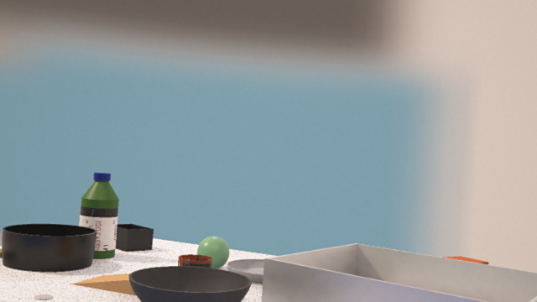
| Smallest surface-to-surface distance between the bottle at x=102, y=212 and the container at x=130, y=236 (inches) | 1.6 inches |
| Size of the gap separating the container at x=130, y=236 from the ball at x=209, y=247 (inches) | 6.7 inches |
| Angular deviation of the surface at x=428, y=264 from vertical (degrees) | 0° |
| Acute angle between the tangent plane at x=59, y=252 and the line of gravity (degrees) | 3° |
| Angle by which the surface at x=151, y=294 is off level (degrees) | 67° |
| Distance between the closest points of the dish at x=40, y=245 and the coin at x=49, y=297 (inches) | 5.8 inches |
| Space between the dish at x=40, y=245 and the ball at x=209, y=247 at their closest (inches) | 6.7 inches |
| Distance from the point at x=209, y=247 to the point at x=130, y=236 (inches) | 8.4 inches |
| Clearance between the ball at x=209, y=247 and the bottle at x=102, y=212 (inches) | 6.2 inches |
